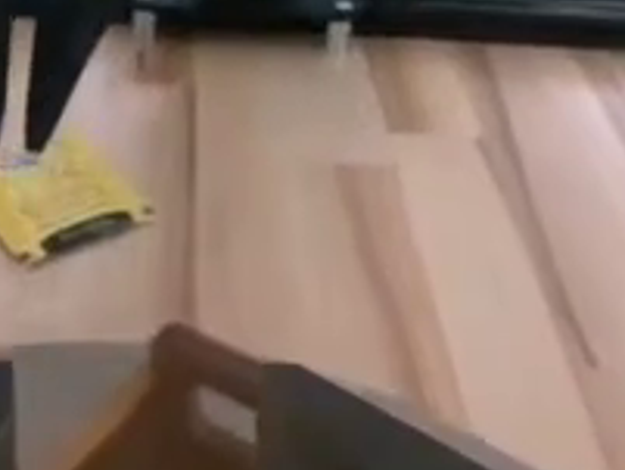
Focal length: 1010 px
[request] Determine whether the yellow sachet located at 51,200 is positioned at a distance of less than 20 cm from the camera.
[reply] No.
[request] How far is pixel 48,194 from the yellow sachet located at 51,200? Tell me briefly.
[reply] Straight-line distance, pixel 48,194 to the yellow sachet located at 51,200: 0.5 cm.
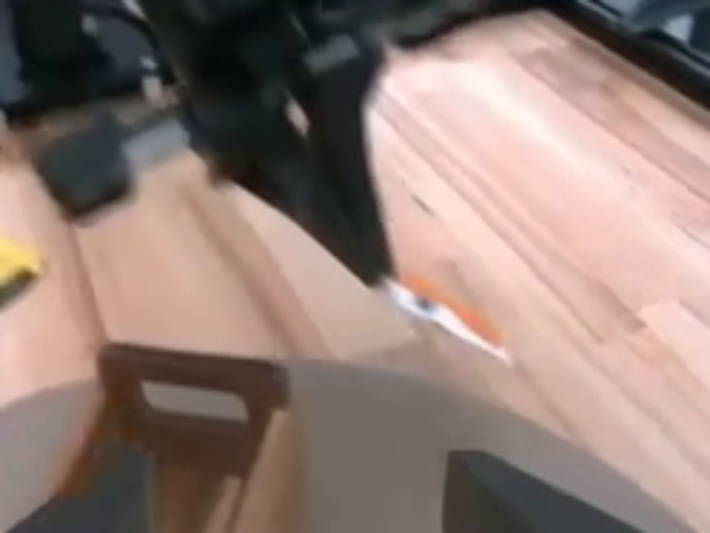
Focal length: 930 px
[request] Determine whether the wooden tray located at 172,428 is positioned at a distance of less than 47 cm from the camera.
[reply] Yes.
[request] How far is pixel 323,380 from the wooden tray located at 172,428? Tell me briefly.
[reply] Straight-line distance, pixel 323,380 to the wooden tray located at 172,428: 8.6 cm.
